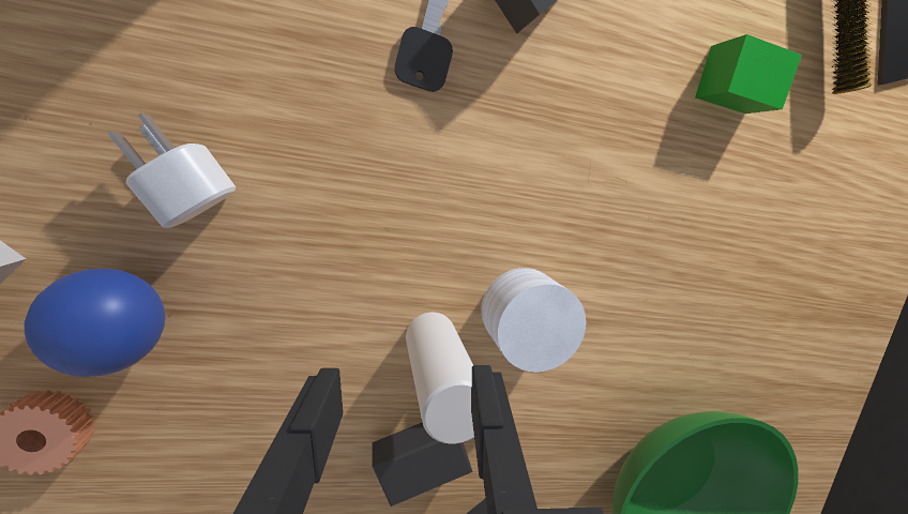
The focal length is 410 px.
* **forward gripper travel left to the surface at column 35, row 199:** 7.1 centimeters.
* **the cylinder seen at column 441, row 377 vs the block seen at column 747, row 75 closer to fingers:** The cylinder.
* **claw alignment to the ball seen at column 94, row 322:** 11.5 centimeters to the left, 0.7 centimeters up.
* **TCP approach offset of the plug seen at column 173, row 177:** 5.5 centimeters.
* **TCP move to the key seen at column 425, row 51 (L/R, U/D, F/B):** 0.4 centimeters to the right, 10.8 centimeters up, 9.6 centimeters forward.
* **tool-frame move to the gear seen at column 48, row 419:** 16.0 centimeters to the left, 4.6 centimeters down, 5.4 centimeters forward.
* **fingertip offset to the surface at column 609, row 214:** 10.2 centimeters to the right, 3.1 centimeters up, 11.2 centimeters forward.
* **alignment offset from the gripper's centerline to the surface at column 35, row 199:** 15.7 centimeters to the left, 4.6 centimeters up.
